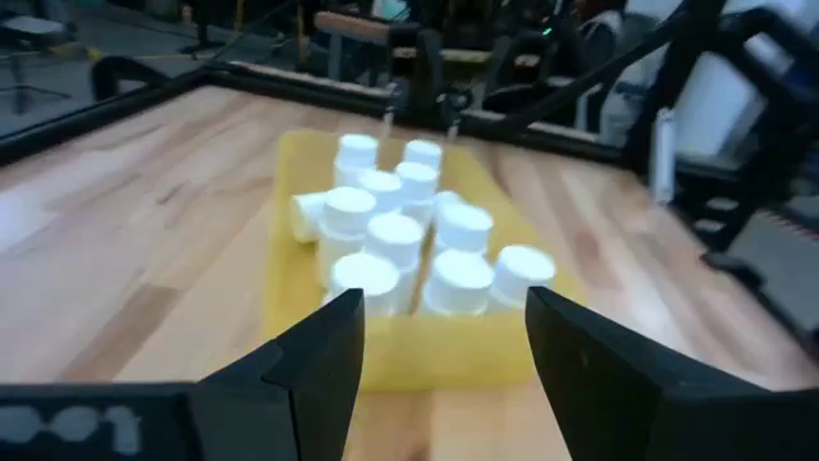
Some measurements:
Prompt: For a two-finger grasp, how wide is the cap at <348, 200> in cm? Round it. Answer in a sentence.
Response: The cap at <348, 200> measures 3 cm across.

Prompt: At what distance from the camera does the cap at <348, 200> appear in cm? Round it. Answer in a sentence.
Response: The camera's distance to the cap at <348, 200> comes out to 28 cm.

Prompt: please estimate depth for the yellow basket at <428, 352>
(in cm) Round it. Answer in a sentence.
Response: The camera sees the yellow basket at <428, 352> at a depth of 23 cm.

